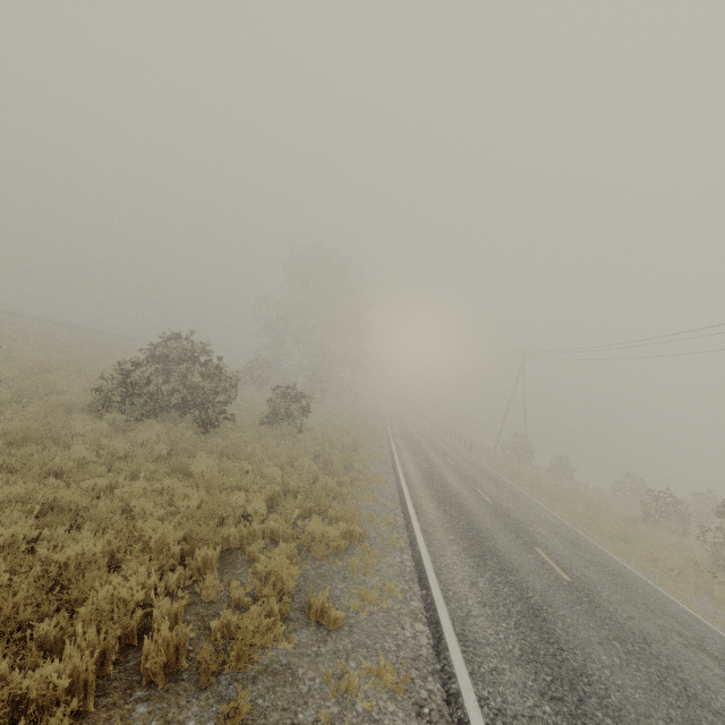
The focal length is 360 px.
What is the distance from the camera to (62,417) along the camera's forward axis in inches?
401

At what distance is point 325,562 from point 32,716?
4380 millimetres

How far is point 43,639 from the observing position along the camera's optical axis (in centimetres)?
380

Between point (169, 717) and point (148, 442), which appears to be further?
point (148, 442)

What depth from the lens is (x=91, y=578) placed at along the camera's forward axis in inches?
172

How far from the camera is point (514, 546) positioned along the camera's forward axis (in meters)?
10.1

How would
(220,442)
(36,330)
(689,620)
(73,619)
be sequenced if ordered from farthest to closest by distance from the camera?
1. (36,330)
2. (220,442)
3. (689,620)
4. (73,619)

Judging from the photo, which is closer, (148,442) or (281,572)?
(281,572)

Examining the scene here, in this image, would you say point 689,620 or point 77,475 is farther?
point 689,620

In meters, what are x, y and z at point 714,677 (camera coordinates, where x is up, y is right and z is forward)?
(-5.41, 6.03, 6.21)

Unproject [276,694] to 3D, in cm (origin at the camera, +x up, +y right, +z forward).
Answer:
(-360, -93, 392)

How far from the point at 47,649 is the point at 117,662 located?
0.71 metres

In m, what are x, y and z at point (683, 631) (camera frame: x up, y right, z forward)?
(-5.78, 6.89, 7.78)

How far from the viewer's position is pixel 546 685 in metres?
4.91

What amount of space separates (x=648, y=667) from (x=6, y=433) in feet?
44.9

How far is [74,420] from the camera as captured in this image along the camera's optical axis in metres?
11.1

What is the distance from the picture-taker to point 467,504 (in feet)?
43.3

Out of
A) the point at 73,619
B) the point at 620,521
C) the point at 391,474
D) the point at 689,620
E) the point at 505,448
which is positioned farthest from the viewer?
the point at 505,448

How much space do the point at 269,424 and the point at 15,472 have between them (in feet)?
35.9

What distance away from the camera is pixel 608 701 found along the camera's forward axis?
4.89m

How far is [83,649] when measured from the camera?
12.0ft

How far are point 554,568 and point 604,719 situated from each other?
5.10 m
